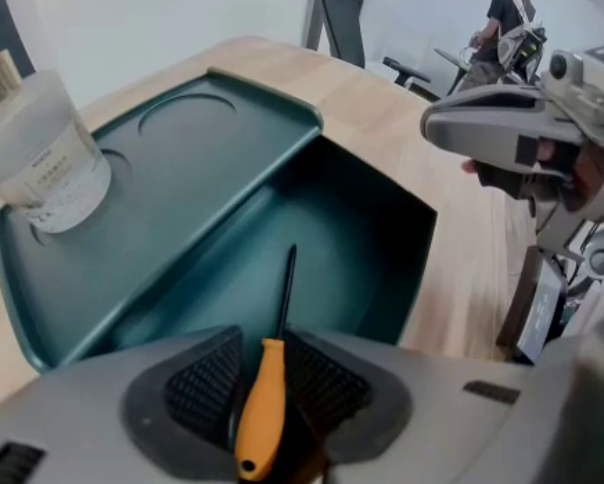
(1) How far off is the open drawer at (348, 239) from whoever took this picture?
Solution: Roughly 19.2 centimeters.
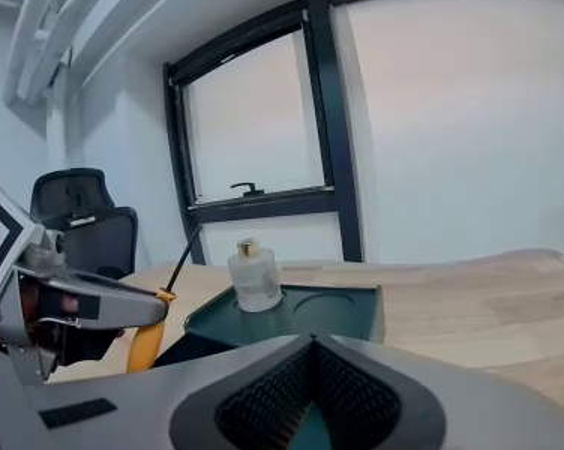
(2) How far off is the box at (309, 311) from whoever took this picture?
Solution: Roughly 28.2 centimeters.
